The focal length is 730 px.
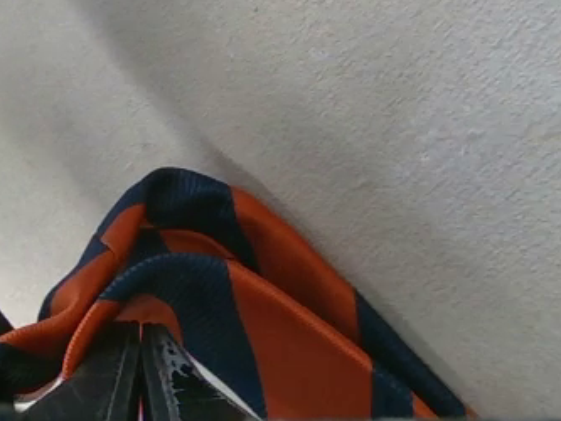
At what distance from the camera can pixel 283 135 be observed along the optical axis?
0.16 meters

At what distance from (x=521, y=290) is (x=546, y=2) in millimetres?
50

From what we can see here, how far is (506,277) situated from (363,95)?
4.2cm

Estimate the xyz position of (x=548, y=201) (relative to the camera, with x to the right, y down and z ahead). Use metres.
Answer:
(0.044, -0.002, 0.133)

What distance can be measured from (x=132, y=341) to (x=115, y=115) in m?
0.08

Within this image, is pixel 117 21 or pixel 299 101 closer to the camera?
pixel 299 101

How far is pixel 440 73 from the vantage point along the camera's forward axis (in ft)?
0.46

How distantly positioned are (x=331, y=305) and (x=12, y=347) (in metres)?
0.07

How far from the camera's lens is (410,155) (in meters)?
0.15

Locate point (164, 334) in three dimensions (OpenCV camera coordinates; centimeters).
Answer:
(-2.1, 2.2, 12.9)

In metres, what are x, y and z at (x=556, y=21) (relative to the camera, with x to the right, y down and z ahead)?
(0.044, -0.031, 0.126)

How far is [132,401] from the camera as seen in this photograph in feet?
0.32

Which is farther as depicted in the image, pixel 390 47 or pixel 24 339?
pixel 390 47

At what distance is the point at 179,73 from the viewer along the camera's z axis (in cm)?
17.5

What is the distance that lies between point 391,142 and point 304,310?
3.7cm

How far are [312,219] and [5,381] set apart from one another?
0.07 m

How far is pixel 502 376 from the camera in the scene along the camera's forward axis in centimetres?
14.5

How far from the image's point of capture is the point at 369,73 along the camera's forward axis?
0.481ft

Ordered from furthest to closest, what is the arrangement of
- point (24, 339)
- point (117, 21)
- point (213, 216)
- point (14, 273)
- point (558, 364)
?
point (14, 273) > point (117, 21) > point (213, 216) > point (558, 364) > point (24, 339)

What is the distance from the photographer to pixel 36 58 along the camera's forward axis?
0.672 feet

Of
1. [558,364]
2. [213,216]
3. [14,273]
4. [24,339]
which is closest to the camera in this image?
[24,339]

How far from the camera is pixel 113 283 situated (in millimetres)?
133
